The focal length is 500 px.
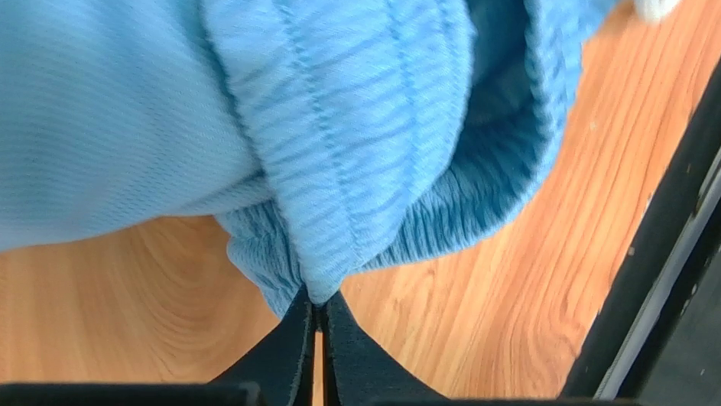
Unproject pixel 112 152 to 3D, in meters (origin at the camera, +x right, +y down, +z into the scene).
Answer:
(-0.052, -0.011, 0.100)

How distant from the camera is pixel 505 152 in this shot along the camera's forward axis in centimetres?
13.1

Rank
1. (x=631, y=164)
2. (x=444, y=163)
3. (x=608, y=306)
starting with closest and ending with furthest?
(x=444, y=163)
(x=631, y=164)
(x=608, y=306)

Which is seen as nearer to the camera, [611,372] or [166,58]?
[166,58]

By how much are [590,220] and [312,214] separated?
13.8 centimetres

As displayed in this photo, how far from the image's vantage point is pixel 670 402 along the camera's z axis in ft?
0.782

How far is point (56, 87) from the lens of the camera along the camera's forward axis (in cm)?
9.5

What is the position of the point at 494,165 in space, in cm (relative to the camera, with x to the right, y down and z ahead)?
(3.4, -1.0, 13.3)

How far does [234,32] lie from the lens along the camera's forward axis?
0.305 ft

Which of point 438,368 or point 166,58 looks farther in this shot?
point 438,368

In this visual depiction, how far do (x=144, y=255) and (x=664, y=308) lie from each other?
218 mm

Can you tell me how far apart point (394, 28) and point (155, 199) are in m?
0.064

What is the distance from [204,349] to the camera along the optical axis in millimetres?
179

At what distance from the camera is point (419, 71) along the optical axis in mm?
102

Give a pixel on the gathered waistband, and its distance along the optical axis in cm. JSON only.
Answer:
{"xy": [367, 128], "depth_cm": 10.1}

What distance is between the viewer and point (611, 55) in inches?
7.05

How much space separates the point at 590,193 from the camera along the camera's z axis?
195mm

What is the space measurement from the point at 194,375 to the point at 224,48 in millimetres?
135
